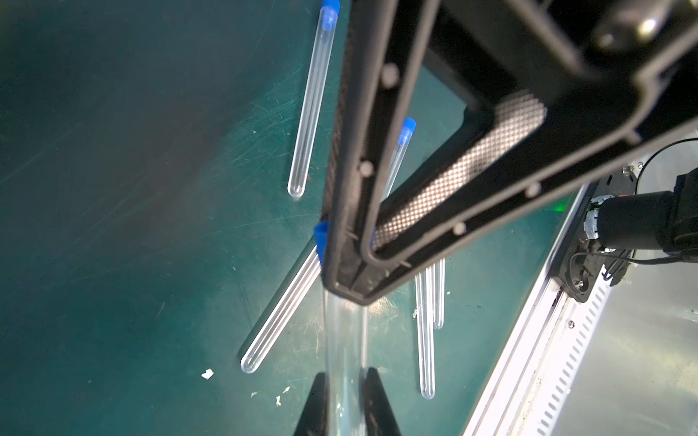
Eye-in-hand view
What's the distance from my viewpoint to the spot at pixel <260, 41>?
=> 19.4 centimeters.
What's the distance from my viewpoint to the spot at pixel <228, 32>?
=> 18.6 centimeters.
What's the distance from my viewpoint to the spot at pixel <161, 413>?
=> 17.8 centimeters.
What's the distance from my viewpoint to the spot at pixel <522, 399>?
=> 29.5 centimeters.
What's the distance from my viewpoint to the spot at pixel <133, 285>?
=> 17.1 centimeters.
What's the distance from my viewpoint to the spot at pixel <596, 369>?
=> 33.5 centimeters.
